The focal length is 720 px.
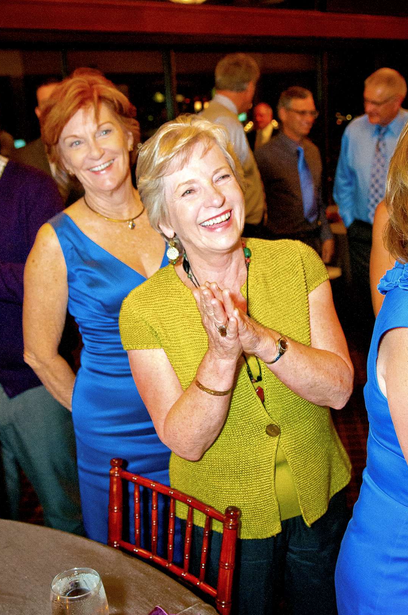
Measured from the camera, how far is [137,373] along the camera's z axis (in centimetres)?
180

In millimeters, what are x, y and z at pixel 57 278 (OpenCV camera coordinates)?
(-464, -91, 2303)

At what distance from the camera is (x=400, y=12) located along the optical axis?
7702 mm

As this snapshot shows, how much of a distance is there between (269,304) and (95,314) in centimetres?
71

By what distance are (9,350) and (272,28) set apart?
4866 millimetres

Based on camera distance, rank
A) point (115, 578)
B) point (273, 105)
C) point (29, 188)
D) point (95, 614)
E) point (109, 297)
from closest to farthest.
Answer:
point (95, 614)
point (115, 578)
point (109, 297)
point (29, 188)
point (273, 105)

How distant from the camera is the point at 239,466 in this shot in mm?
1689

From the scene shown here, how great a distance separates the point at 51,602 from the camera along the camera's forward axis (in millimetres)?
1099

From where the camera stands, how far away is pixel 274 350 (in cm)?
157

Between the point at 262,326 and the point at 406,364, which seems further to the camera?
the point at 262,326

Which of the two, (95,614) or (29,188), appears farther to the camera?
(29,188)

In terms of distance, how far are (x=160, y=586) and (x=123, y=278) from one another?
109cm

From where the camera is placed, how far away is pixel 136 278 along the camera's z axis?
227 cm

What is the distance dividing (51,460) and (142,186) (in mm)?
1266

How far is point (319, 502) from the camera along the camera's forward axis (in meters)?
1.73

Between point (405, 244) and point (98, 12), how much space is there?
4.64m

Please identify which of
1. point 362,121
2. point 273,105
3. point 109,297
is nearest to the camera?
point 109,297

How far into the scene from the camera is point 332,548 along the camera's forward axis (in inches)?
70.4

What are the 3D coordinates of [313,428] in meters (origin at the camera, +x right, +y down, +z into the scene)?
(0.27, 0.30, 1.76)

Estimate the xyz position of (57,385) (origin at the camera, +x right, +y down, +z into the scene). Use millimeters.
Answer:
(-497, 265, 2446)

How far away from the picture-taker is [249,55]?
258 inches

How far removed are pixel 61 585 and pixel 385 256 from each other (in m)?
1.61
